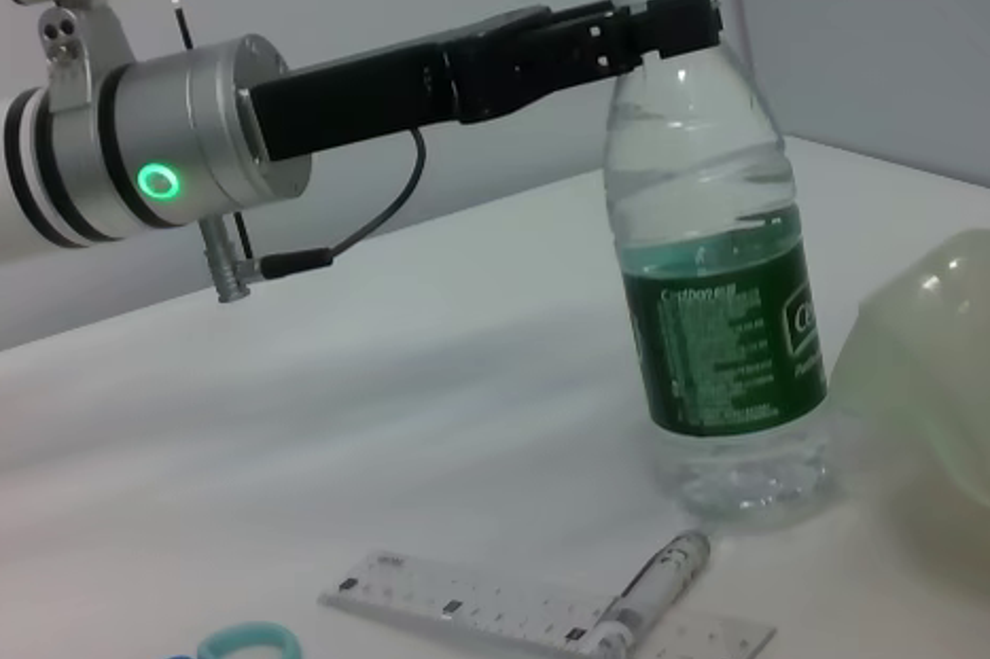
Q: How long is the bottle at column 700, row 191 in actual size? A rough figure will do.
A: 15 cm
